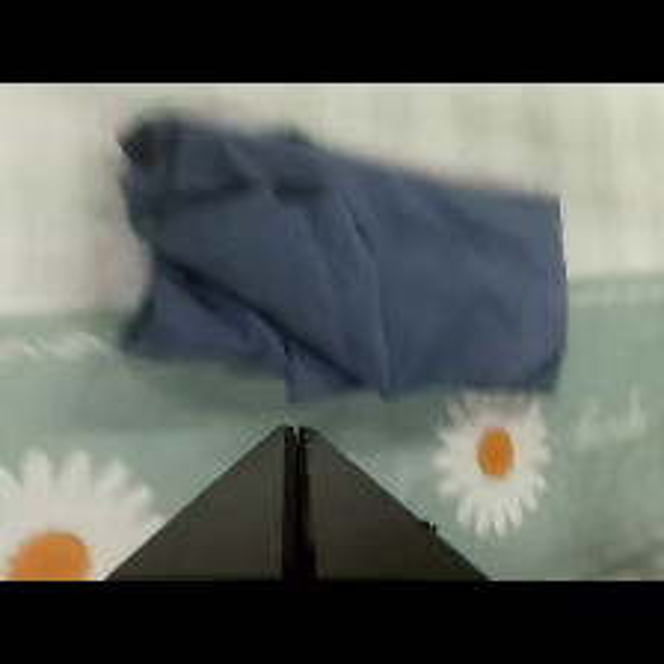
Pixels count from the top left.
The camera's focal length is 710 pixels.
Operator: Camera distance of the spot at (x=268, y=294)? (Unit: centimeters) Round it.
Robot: Somewhere near 41 cm.
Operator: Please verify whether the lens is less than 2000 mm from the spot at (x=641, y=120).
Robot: yes
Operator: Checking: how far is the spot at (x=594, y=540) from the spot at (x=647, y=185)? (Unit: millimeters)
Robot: Estimated: 330 mm.
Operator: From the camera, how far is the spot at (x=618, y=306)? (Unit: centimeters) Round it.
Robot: Roughly 62 cm.
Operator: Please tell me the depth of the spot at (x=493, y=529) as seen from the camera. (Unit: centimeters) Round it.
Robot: Around 51 cm.
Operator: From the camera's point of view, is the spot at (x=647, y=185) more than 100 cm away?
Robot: no
